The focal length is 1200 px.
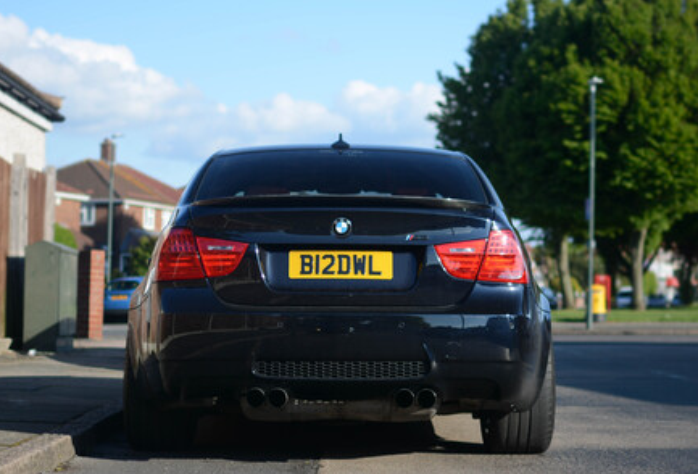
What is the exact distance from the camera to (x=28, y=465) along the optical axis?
566cm

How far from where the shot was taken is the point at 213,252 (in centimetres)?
581

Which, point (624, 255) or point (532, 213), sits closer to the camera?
point (532, 213)

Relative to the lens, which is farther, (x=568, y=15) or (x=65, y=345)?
(x=568, y=15)

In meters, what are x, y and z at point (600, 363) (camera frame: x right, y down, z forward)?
(3.28, 1.65, 15.66)

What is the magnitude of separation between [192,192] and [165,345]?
3.20 feet

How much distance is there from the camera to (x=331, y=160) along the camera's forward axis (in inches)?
267

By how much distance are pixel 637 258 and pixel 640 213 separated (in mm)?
2254

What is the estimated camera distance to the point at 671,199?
1719 inches

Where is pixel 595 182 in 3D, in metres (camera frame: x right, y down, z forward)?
(9.03, -1.97, 44.15)

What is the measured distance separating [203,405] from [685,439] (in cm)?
342

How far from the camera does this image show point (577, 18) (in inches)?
1762

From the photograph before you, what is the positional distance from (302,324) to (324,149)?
61.6 inches

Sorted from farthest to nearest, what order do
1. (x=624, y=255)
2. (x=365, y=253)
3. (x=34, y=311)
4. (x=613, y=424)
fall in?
(x=624, y=255)
(x=34, y=311)
(x=613, y=424)
(x=365, y=253)

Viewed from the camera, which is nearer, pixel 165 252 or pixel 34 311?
pixel 165 252

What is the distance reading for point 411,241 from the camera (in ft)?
18.9

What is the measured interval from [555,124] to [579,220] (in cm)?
374

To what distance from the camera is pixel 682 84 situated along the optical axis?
43711mm

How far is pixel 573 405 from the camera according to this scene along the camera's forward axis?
991 centimetres

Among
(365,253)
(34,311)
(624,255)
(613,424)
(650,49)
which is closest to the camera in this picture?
(365,253)

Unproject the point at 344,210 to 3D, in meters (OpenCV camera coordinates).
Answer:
(-0.02, -0.13, 5.81)

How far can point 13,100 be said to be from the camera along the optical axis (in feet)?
82.1

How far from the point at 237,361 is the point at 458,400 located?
1.09 m
